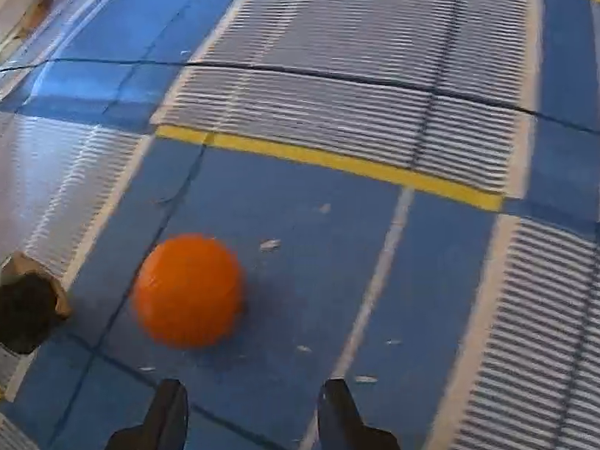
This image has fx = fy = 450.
<question>What is the depth value of the blue checked cloth at (533,190)?
Options: 21.5 cm | 14.4 cm</question>
<answer>14.4 cm</answer>
<question>Find the true width of the orange at (189,286).
Options: 13.2 cm | 3.7 cm | 7.0 cm | 2.0 cm</question>
<answer>3.7 cm</answer>
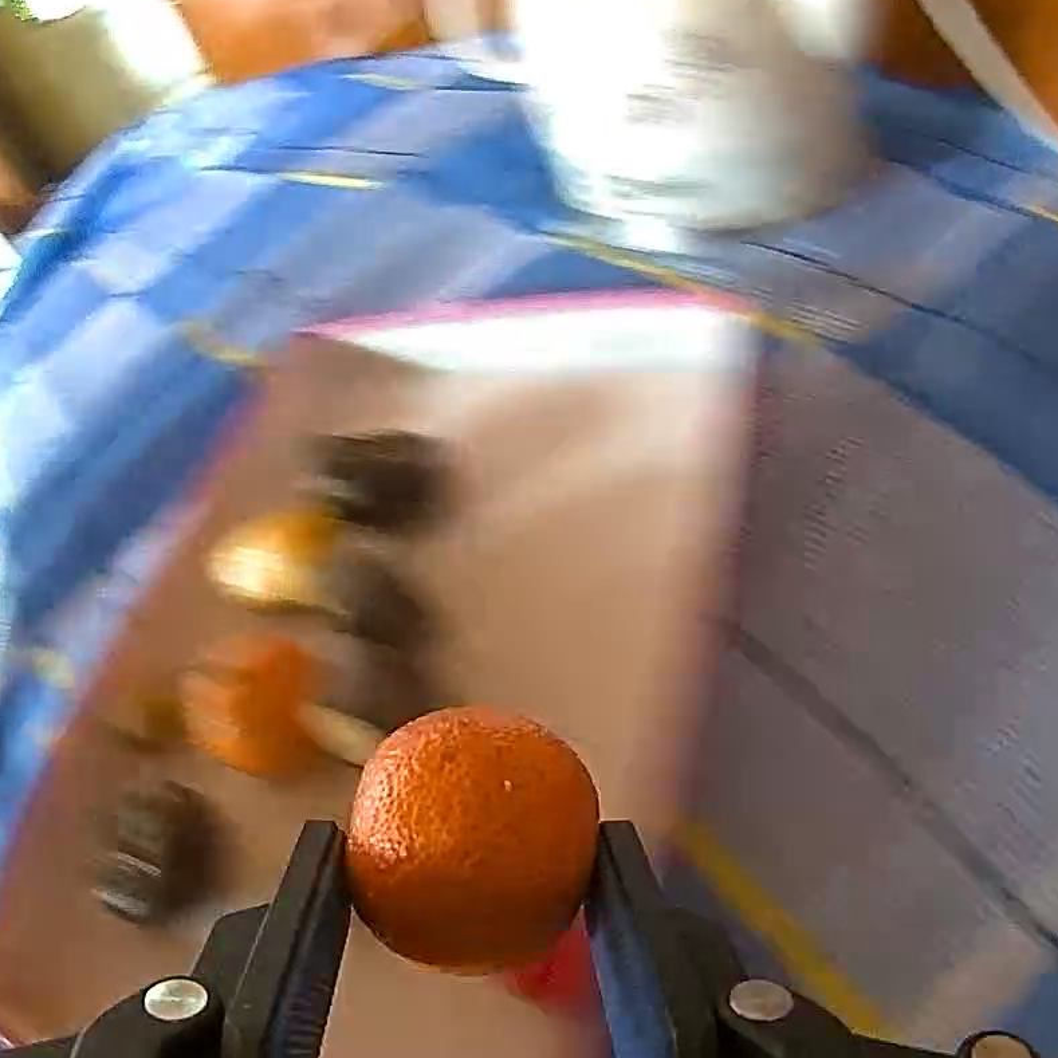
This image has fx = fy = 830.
<question>What is the depth value of the orange at (471,821)?
Options: 10.4 cm | 20.1 cm</question>
<answer>10.4 cm</answer>
